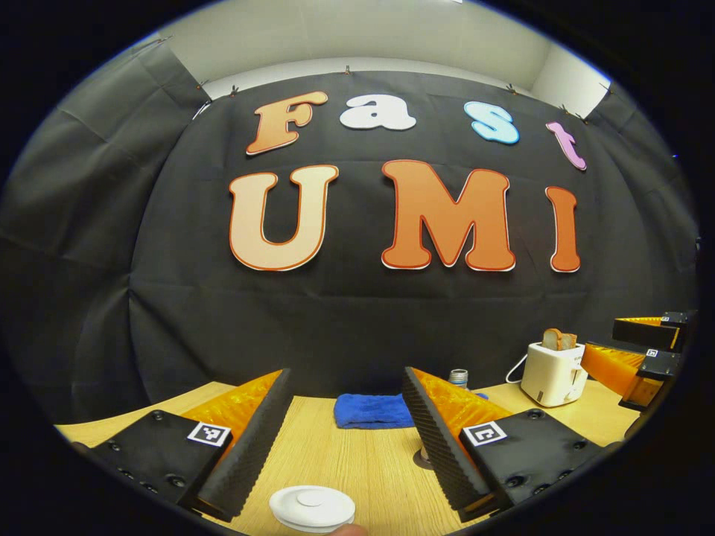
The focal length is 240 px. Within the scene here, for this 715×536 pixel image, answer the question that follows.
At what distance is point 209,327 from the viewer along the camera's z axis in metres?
0.550

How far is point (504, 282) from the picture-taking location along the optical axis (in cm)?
55.3

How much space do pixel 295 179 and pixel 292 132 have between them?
0.741ft

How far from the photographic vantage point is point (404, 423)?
399 millimetres

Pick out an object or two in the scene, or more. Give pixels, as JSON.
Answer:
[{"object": "white toaster", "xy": [552, 372]}]

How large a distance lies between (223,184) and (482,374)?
992 mm

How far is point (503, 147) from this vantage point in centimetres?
59.6

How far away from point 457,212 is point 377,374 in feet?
1.673

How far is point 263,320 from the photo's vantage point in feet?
1.843

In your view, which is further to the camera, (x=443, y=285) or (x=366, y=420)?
(x=443, y=285)

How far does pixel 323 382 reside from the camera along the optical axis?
553 mm

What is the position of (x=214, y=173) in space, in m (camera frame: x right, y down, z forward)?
(-0.451, -0.348, 0.609)

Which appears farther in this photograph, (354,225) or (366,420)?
(354,225)

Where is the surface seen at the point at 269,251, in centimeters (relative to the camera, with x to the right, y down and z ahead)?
(-22.6, -5.0, 58.0)

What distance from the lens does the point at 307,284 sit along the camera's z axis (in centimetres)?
57.2

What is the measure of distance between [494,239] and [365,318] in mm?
407

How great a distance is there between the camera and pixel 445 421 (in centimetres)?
7.6

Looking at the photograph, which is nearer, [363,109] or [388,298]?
[388,298]
